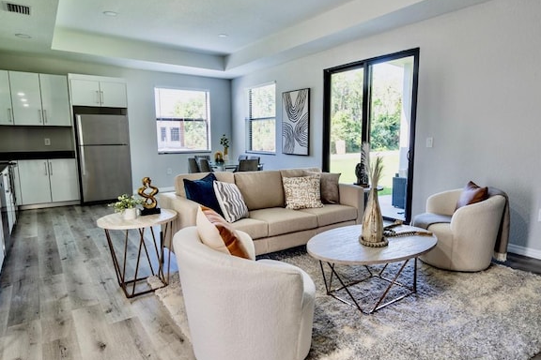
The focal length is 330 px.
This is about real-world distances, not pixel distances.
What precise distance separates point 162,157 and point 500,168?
6151mm

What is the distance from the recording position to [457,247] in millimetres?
2759

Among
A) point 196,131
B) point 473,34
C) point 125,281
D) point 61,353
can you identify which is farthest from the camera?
point 196,131

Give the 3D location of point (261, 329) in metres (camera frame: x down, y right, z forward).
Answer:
(0.68, -0.04, 1.47)

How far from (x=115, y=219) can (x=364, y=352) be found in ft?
6.47

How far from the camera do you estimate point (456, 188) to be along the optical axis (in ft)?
12.2

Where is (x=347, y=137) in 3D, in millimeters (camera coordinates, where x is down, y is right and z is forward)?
(-683, 1228, 5193)

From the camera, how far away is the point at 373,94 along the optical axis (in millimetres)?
4686

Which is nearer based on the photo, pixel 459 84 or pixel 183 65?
pixel 459 84

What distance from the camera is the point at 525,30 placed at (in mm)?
3058

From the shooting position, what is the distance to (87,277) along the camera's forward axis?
290cm

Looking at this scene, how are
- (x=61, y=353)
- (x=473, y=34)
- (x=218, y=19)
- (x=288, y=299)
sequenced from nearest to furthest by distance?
(x=288, y=299)
(x=61, y=353)
(x=473, y=34)
(x=218, y=19)

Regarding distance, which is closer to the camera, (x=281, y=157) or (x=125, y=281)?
(x=125, y=281)

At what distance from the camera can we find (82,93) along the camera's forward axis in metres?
5.77

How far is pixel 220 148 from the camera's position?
7951 mm

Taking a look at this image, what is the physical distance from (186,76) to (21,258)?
5.01 meters

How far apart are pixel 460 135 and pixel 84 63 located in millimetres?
6298

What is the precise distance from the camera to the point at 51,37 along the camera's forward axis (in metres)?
4.57

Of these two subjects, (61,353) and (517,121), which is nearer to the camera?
(61,353)

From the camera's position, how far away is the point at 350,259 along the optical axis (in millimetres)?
2032

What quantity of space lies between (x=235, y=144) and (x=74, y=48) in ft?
12.3

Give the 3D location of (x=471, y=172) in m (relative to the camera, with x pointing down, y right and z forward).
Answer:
(-0.08, 2.25, 3.60)

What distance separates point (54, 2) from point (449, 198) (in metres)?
4.52
